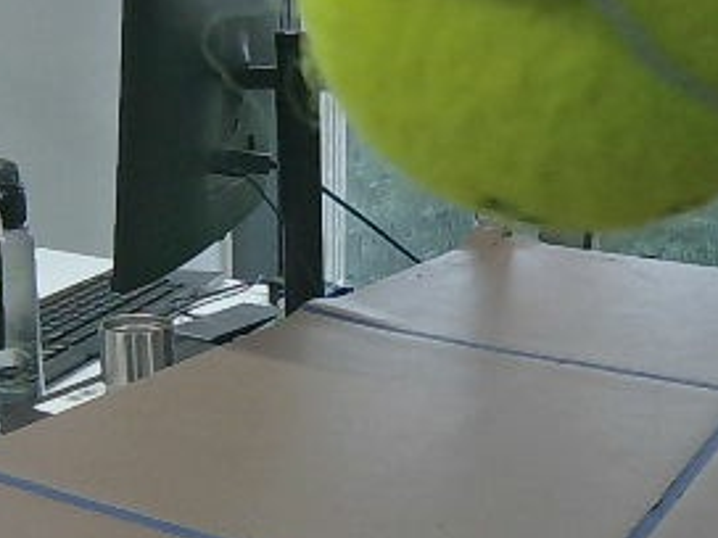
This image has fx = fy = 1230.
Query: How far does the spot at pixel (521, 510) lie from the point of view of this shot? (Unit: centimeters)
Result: 69.2
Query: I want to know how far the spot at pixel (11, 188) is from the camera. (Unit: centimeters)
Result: 100.7
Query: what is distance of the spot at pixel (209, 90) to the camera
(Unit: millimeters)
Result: 1148
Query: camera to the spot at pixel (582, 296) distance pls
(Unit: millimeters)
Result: 1173
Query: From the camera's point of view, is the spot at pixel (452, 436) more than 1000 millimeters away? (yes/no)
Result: no
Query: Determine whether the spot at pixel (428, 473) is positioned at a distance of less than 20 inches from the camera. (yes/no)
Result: no
